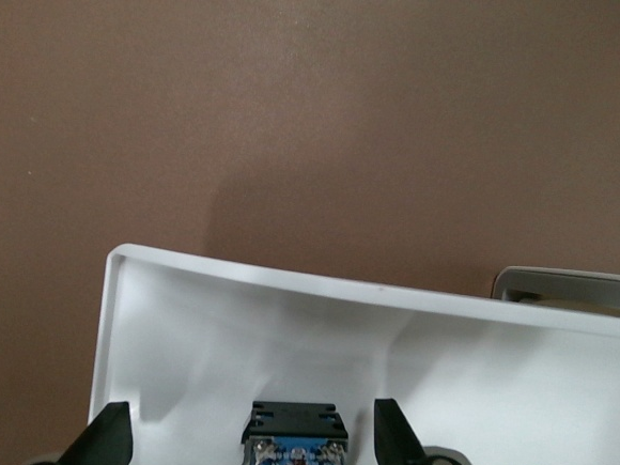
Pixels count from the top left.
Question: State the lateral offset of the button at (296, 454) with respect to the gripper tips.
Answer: right 0.6 inches

